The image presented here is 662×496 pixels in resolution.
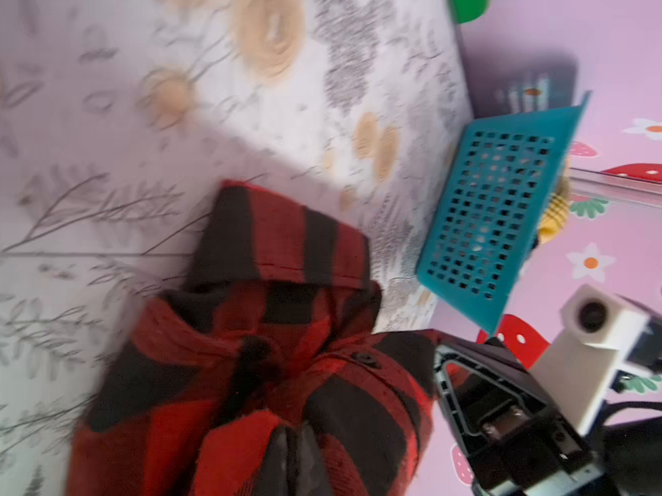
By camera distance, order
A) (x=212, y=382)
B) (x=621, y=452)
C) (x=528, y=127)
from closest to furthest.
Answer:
(x=212, y=382)
(x=621, y=452)
(x=528, y=127)

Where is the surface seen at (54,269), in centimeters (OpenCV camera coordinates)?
(-7.8, 0.6, 8.7)

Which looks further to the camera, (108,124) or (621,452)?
(621,452)

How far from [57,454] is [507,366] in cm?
24.8

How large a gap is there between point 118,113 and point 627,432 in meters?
0.319

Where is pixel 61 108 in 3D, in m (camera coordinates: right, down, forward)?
(-0.067, -0.033, 0.077)

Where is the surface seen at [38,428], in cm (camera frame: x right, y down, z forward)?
(-9.2, 5.3, 9.7)

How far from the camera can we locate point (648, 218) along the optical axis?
58.9 cm

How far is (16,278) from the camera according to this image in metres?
0.080

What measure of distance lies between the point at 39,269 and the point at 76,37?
0.057m

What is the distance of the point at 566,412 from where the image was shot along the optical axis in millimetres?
219

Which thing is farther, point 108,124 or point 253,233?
point 253,233

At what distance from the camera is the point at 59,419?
0.102 m

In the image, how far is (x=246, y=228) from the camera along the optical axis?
0.131 m

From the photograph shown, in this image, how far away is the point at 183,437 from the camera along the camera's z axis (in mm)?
119

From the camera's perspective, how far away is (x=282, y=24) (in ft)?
0.421

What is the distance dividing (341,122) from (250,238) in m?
0.089

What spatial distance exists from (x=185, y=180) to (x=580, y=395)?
9.68 inches

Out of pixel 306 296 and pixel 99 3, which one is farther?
pixel 306 296

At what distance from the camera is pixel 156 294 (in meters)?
0.117

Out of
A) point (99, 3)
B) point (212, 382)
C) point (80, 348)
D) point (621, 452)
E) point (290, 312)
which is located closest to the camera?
point (99, 3)

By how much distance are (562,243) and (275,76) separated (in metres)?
0.657

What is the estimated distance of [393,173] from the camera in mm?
268
